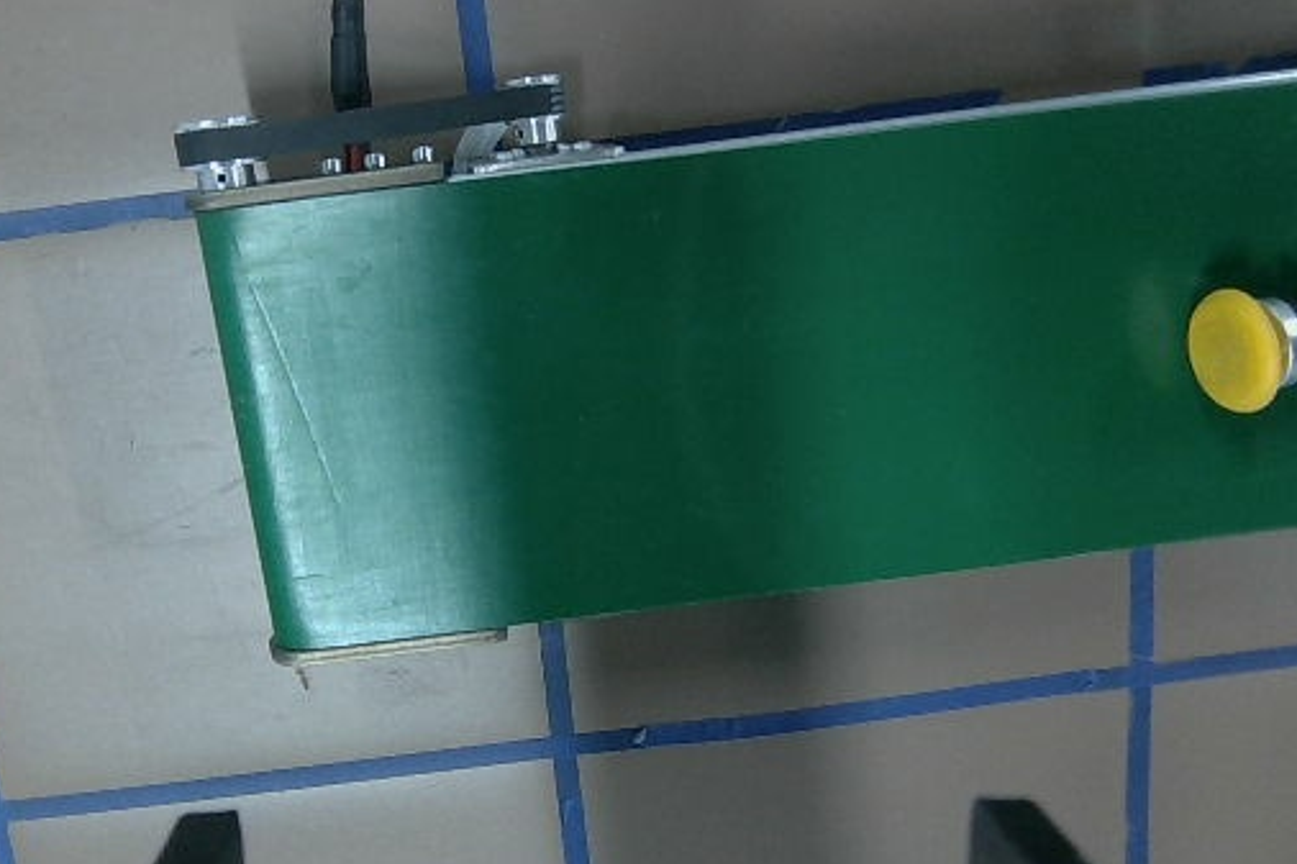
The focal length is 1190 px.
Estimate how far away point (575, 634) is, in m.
0.481
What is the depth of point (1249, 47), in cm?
43.0
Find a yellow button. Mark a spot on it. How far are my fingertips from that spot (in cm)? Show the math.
Where the fingertips would meet: pixel (596, 830), depth ~ 16.0 cm
Yellow button: pixel (1234, 337), depth ~ 36.6 cm
Ahead = object depth - fingertip depth = 36.6 - 16.0 = 20.6 cm
Right of the fingertips ~ 21.2 cm
Down from the fingertips ~ -7.8 cm
Straight-line distance = sqrt(ahead**2 + right**2 + down**2) = sqrt(20.6**2 + 21.2**2 + (-7.8)**2) = 30.6 cm
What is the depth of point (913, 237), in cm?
37.1
